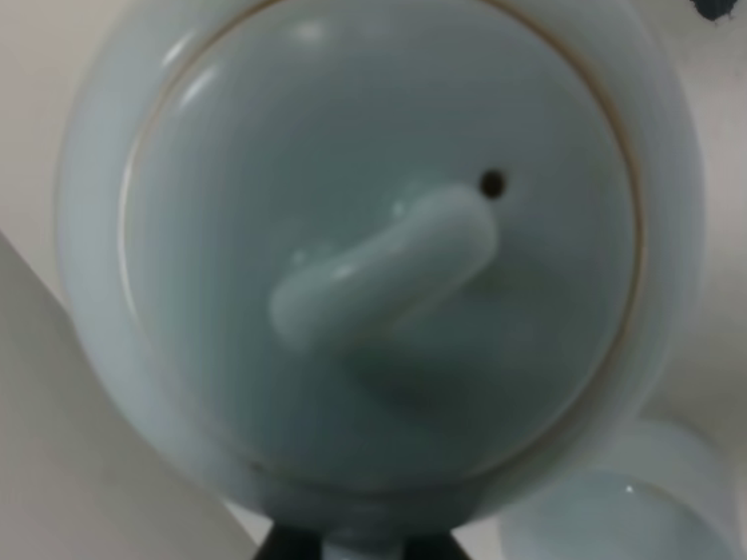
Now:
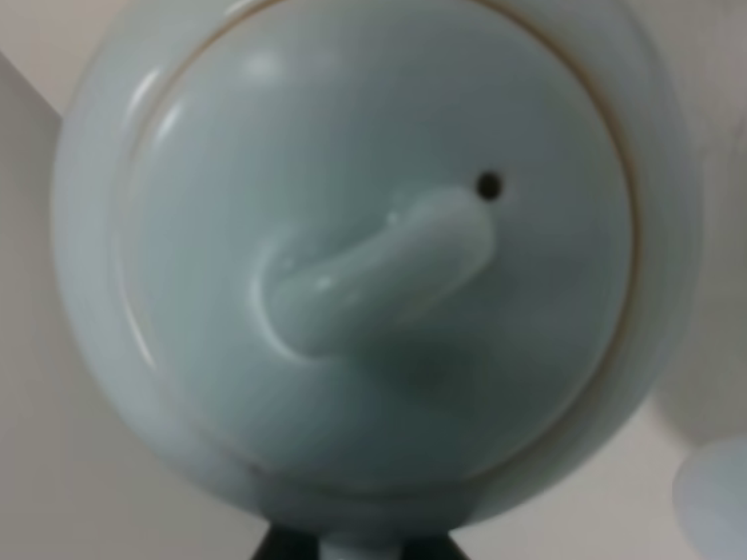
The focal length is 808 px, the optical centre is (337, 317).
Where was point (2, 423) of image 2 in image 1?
out of view
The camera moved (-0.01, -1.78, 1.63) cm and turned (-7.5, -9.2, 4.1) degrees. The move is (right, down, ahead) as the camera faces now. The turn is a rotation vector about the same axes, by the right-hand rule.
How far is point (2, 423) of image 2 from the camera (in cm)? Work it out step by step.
Match in image 1: out of view, so can't triangulate
Depth ~ 40.1 cm
